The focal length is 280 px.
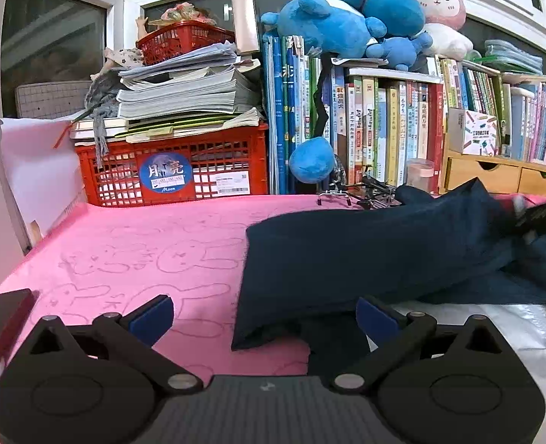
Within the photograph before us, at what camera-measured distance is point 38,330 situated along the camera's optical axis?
0.213 feet

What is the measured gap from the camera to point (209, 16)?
495mm

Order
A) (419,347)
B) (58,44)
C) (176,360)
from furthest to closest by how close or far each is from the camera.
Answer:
(58,44)
(176,360)
(419,347)

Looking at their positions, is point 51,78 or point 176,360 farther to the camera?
point 51,78

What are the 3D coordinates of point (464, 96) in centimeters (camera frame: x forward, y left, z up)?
(49.4, -43.9, 28.8)

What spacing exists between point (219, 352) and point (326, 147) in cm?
34.6

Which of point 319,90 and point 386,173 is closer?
point 319,90

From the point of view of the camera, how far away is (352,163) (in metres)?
0.531

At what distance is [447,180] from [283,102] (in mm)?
366

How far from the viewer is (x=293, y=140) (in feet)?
1.568

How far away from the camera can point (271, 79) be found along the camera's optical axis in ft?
1.430

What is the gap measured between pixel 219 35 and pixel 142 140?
29.0 cm

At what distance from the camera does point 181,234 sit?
379mm

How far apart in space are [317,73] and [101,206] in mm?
485

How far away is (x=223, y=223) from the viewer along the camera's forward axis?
1.331ft

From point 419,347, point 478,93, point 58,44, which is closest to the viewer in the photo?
point 419,347

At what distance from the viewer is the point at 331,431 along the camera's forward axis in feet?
0.139

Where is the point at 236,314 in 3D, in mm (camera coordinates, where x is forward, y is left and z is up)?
(214, 28, -73)

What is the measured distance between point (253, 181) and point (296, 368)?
359 millimetres

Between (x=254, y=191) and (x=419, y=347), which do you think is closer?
(x=419, y=347)

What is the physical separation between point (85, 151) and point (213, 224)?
0.313m

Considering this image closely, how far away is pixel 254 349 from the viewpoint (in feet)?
0.640

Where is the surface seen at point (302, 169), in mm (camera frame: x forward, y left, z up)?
(435, -46, 82)
